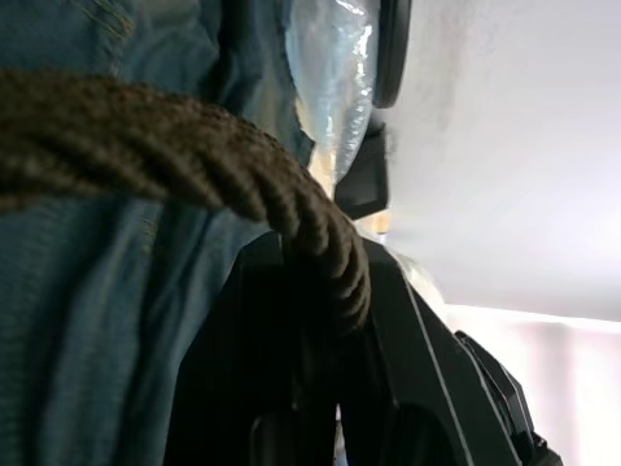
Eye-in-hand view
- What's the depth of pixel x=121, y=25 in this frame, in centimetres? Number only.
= 21.7
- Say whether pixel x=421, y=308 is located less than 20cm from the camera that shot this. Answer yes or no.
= Yes.
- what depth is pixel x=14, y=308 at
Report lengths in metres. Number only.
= 0.174
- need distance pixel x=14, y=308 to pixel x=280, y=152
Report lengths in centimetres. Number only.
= 15.5
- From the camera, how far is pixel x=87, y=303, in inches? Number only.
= 8.0
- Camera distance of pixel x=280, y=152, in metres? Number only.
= 0.062
